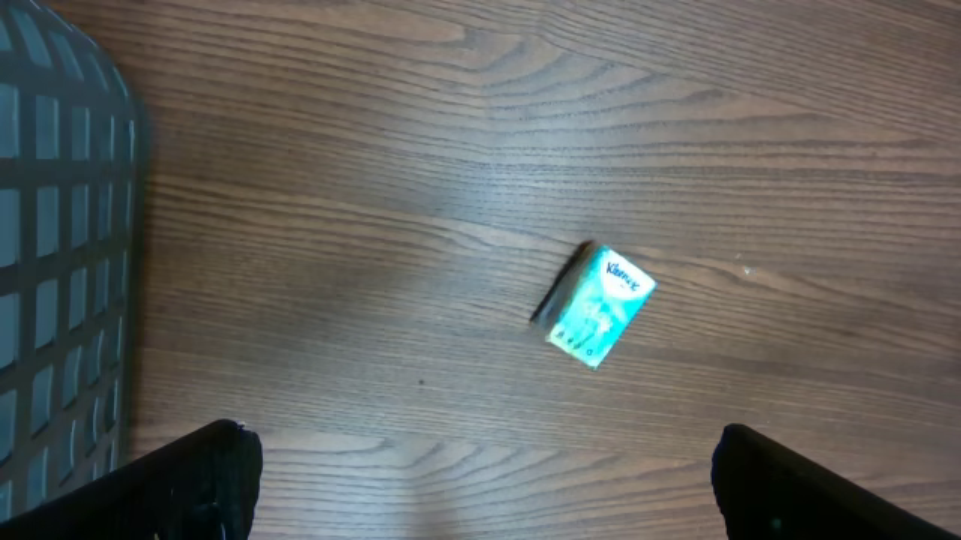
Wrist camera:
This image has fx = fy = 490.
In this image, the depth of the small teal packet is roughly 32 cm.
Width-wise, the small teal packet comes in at 5 cm.
